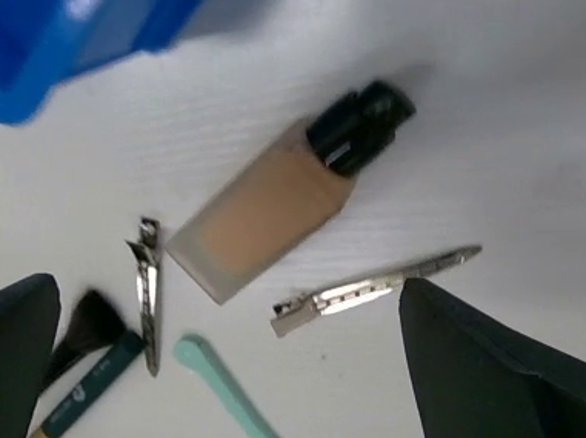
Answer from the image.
Q1. How far ahead of your fingertips is the beige black-capped bottle, counting only the way the gripper faces? (Unit: centimeters) Just the number.
A1. 5

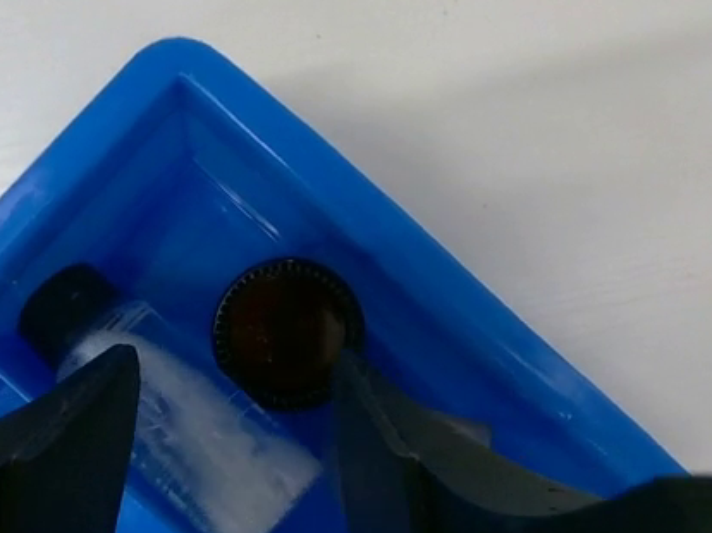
Q2. How far ahead of your fingertips is the black pot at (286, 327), counting only the way the gripper faces? (Unit: centimeters) Just the number.
A2. 3

